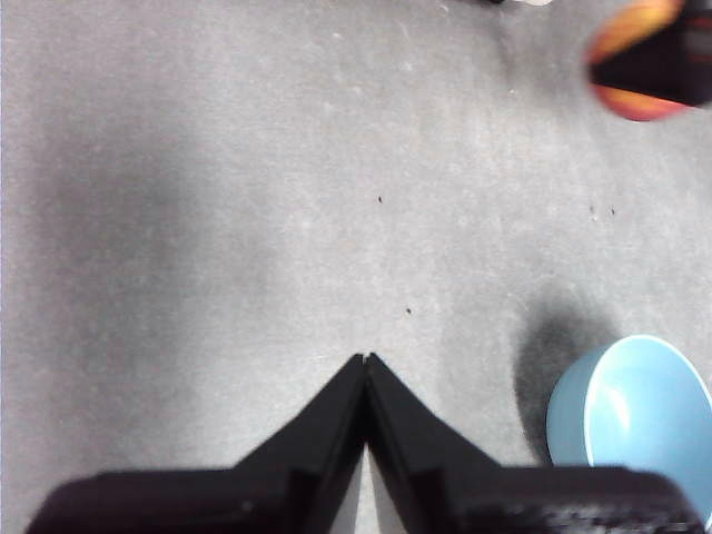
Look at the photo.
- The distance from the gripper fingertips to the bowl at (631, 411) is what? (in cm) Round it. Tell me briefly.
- It's 30 cm.
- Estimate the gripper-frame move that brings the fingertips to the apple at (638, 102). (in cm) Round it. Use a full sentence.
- It's 16 cm right, 6 cm up and 21 cm forward in the gripper's frame.
